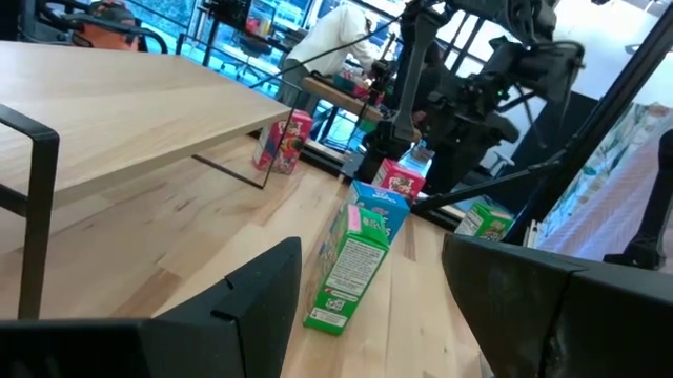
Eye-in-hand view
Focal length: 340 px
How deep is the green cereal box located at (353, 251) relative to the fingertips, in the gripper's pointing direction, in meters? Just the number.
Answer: 0.182
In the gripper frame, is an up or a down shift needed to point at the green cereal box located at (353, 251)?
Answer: down
